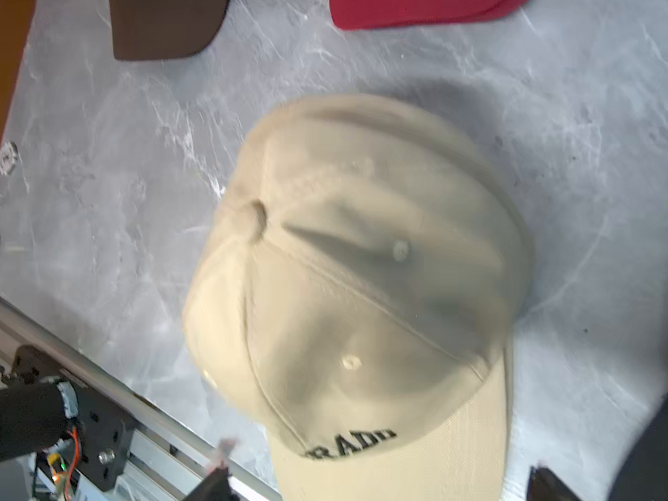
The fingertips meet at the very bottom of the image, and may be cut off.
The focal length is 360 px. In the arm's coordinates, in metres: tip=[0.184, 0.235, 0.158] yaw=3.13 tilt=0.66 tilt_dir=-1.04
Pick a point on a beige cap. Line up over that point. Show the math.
Beige cap: at (360, 285)
Going straight down, the gripper lands at: (466, 391)
Error right in the image ≈ -0.021 m
Error up in the image ≈ 0.054 m
Image right, in the arm's axes = (cos(yaw), sin(yaw)) = (cos(3.13), sin(3.13)) = (-1.000, 0.012)
Image up, in the arm's axes = (-sin(yaw), cos(yaw)) = (-0.012, -1.000)
Move = error right × image right + error up × image up = -0.021 × (-1.000, 0.012) + 0.054 × (-0.012, -1.000) = (0.020, -0.054) m
Target = tip + move = (0.184, 0.235) + (0.020, -0.054) = (0.204, 0.181) m
Distance to move = √(0.020² + (-0.054)²) = 0.058 m
Lined up before the move (within 0.02 m)? 0.058 ≥ 0.02, so no
